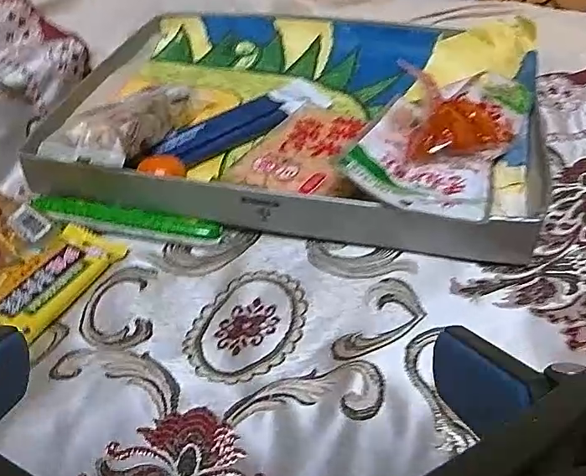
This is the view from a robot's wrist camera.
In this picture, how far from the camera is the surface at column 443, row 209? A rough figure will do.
34 cm or so.

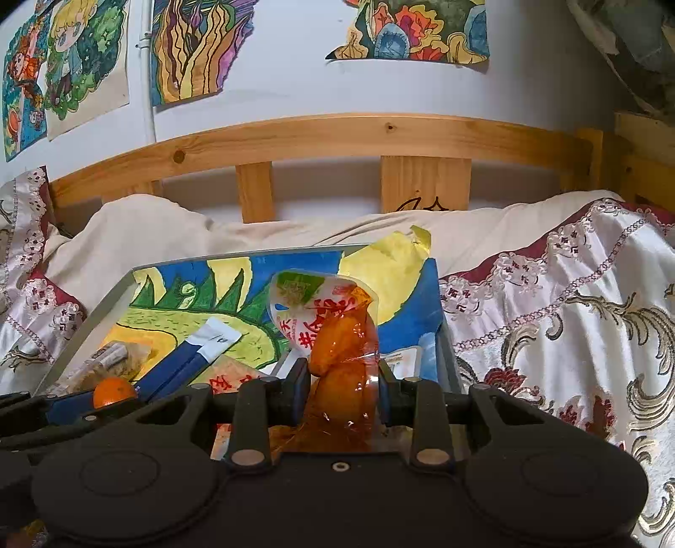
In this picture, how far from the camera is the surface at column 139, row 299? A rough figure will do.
33 cm or so.

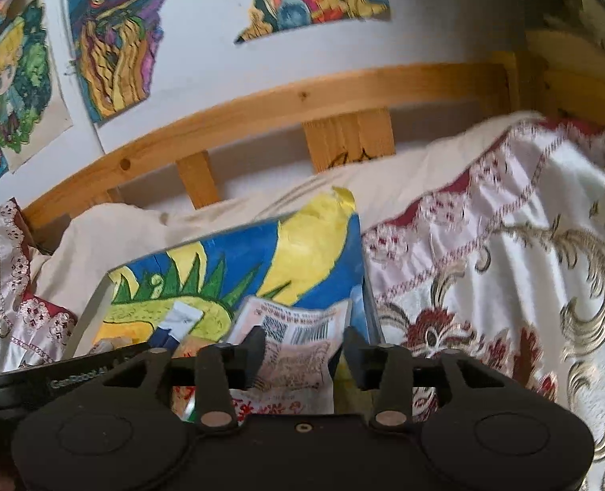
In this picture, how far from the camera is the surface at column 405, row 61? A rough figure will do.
37 cm or so.

